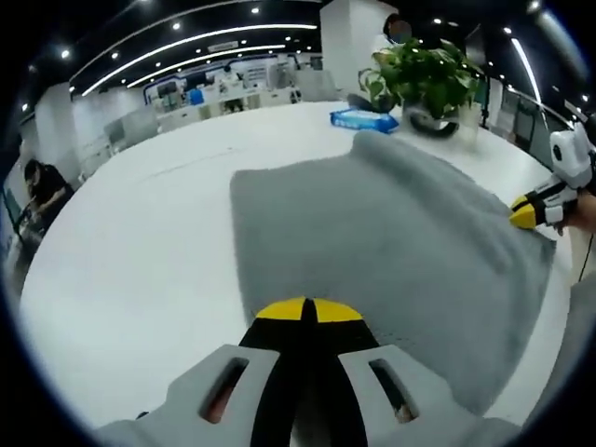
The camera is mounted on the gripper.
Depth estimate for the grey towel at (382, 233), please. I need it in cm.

16 centimeters.

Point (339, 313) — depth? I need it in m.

0.09 meters.

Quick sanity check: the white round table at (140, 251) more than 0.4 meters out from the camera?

No.

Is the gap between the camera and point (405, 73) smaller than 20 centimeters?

No.

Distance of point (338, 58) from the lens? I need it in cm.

267 centimeters.

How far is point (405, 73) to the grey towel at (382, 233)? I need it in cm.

49 centimeters.

